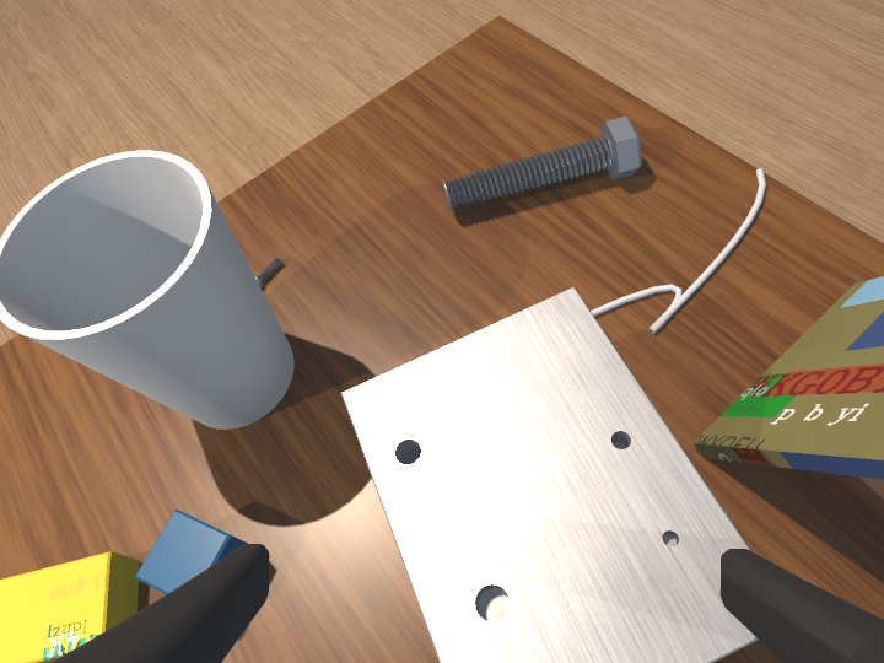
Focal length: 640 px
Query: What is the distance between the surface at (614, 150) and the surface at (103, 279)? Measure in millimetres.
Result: 225
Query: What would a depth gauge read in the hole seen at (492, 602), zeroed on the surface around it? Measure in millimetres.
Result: 6
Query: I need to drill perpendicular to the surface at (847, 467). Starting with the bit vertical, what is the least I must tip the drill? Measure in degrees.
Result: 90
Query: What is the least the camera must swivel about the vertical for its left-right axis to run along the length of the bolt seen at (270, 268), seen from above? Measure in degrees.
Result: 51
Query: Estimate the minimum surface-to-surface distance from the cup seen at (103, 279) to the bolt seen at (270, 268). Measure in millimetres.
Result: 18
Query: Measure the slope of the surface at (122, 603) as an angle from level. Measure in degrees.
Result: 90
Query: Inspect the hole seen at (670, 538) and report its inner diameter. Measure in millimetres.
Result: 4
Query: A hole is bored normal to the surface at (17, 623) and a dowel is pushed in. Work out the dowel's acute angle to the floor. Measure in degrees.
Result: 90
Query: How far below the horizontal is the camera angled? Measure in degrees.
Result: 58
